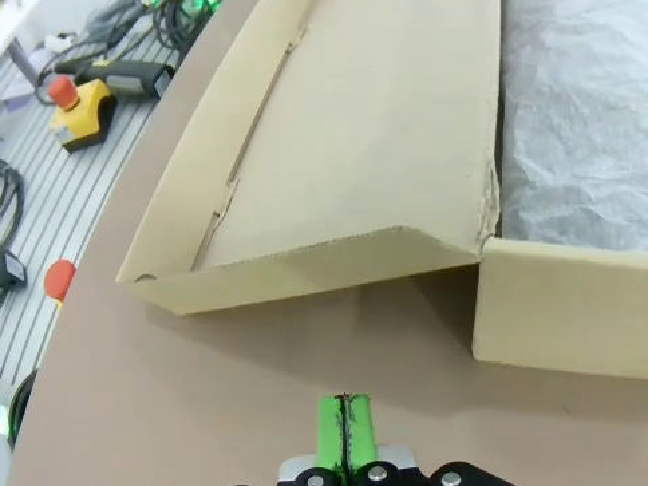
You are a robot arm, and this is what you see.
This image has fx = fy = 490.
The range from the camera to the spot at pixel (492, 463) is 8 inches.
The distance from the camera to the spot at pixel (220, 320) exceeds that to the spot at pixel (493, 433) by 3 inches.
From where the picture was taken, the spot at pixel (238, 473) is about 9 inches away.
The estimated depth of the spot at pixel (374, 351) from the camera is 10 inches.
Depth comparison of the spot at pixel (533, 477) and the spot at pixel (304, 320): the farther is the spot at pixel (304, 320).
